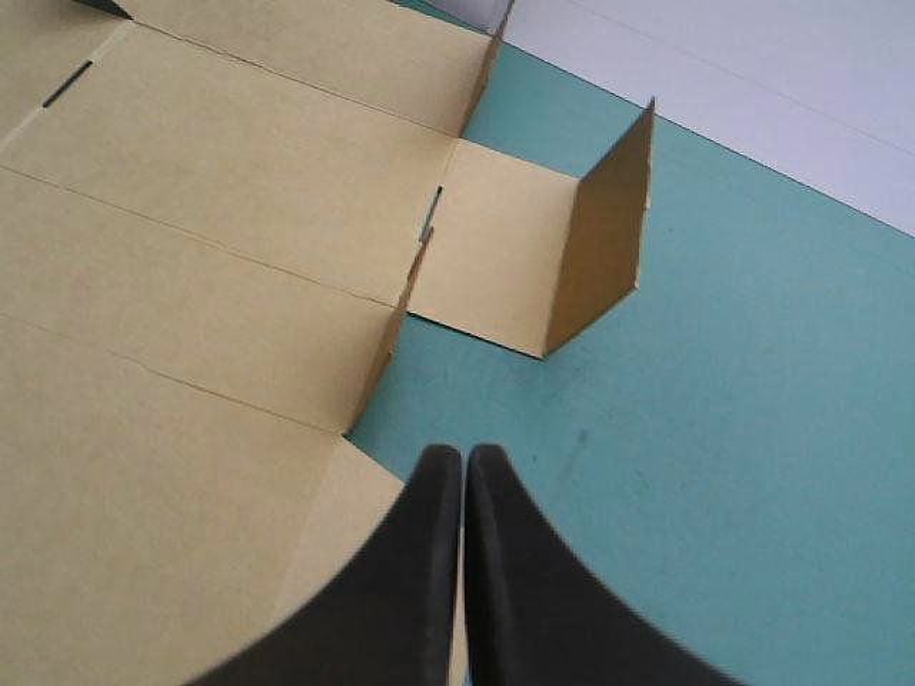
### What is the lateral distance, with direction, from the gripper tips to the box at <216, 187>?
A) left 0.169 m
B) right 0.169 m
A)

### find the forward offset of the box at <216, 187> from the fingertips along the gripper's pointing direction
A) 0.390 m
B) 0.764 m
A)

